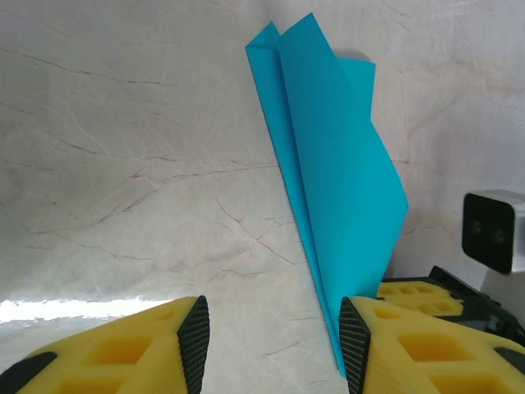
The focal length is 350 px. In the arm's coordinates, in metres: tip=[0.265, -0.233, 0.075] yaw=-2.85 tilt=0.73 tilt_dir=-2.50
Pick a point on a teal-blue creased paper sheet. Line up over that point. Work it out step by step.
Teal-blue creased paper sheet: at (309, 143)
Spot straight below the gripper: (178, 249)
Error right in the picture ≈ 0.059 m
Error up in the picture ≈ 0.039 m
Picture right, in the arm's axes = (cos(yaw), sin(yaw)) = (cos(-2.85), sin(-2.85)) = (-0.958, -0.287)
Picture up, in the arm's axes = (-sin(yaw), cos(yaw)) = (0.287, -0.958)
Move = error right × picture right + error up × picture up = 0.059 × (-0.958, -0.287) + 0.039 × (0.287, -0.958) = (-0.045, -0.054) m
New position = tip + move = (0.265, -0.233) + (-0.045, -0.054) = (0.220, -0.287) m
Distance to move = √((-0.045)² + (-0.054)²) = 0.070 m
Already lined up (within 0.02 m)? 0.070 ≥ 0.02, so no
